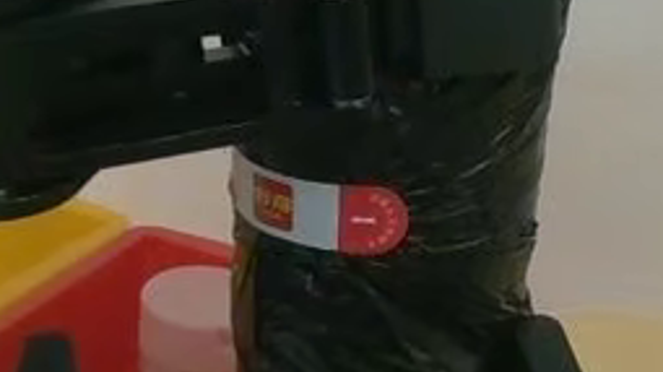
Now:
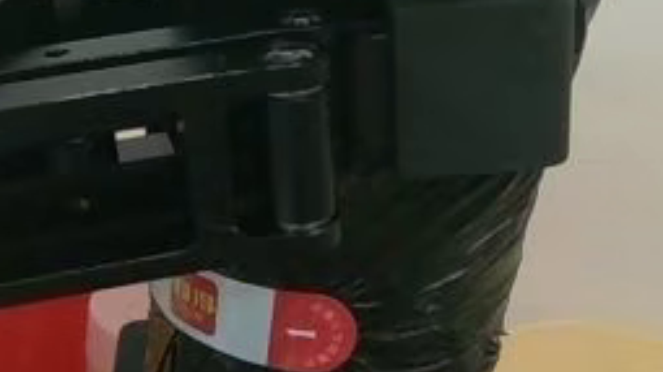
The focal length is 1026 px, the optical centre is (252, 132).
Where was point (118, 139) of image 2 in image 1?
[203, 44]
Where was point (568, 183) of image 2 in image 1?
[588, 179]
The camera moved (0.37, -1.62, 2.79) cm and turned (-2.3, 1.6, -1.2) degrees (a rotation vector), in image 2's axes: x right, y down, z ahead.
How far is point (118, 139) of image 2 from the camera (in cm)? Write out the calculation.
In image 1: (203, 44)
Lens distortion: small
With the camera's turn undone = (203, 44) rotated by (2.3, -1.6, 1.2) degrees = (176, 1)
Parallax in y = 1 - 139 = -138 px
Pixels from centre = 1 - 132 = -131 px
Depth = (focal length × move down - pixels from centre × move ahead) / parallax = (1026 × (-1.62) - (-131) × 2.79) / (-138) = (-1662.12 - (-365.49)) / (-138) = -1296.63 / (-138) = 9.4 cm
